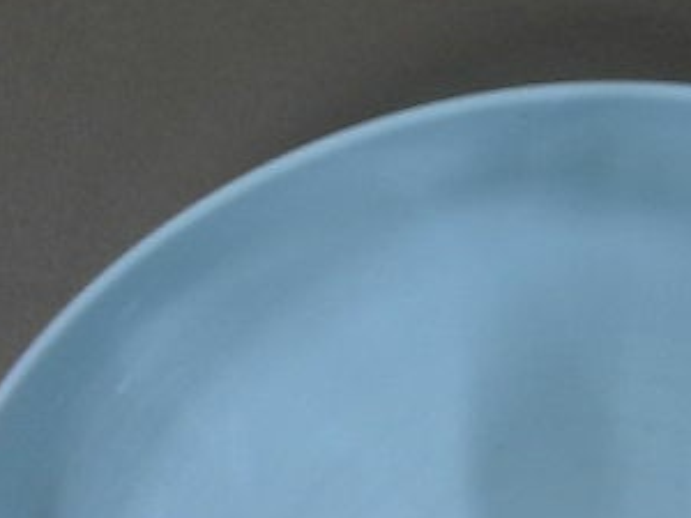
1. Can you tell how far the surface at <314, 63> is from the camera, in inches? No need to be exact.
Depth: 6 inches.
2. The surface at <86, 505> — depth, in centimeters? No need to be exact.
Looks like 15 centimeters.
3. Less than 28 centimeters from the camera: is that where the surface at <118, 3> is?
Yes.
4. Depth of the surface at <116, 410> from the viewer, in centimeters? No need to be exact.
15 centimeters from the camera.
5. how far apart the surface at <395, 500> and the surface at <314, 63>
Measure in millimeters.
Approximately 63 millimeters.
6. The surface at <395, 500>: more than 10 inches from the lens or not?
No.
